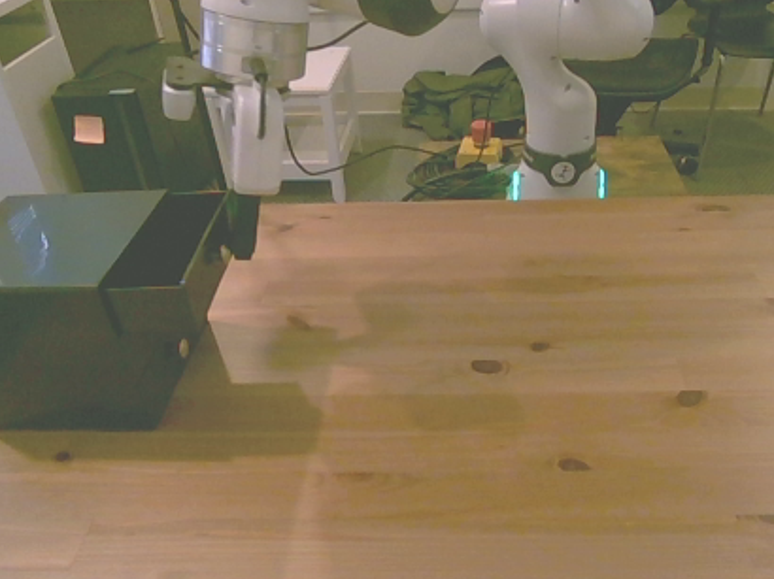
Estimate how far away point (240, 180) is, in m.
0.559
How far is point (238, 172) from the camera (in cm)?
55.6
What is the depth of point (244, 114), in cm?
54.5
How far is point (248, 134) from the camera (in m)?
0.549
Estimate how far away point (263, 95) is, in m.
0.536
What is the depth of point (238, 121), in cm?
54.7
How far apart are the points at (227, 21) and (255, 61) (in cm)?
3.5
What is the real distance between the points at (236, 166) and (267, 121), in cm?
4.3
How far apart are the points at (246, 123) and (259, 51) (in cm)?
6.9
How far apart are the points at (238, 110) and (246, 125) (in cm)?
1.2
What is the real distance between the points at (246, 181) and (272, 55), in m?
0.106
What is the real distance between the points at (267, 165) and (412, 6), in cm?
17.4
